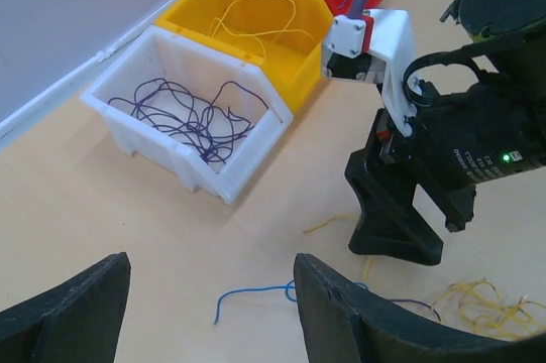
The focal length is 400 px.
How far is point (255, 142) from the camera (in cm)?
38.9
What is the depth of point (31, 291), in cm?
39.1
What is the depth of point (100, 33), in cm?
52.1
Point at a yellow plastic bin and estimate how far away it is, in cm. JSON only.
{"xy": [270, 24], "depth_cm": 47.9}
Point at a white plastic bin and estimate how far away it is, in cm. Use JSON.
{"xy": [158, 54], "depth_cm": 44.1}
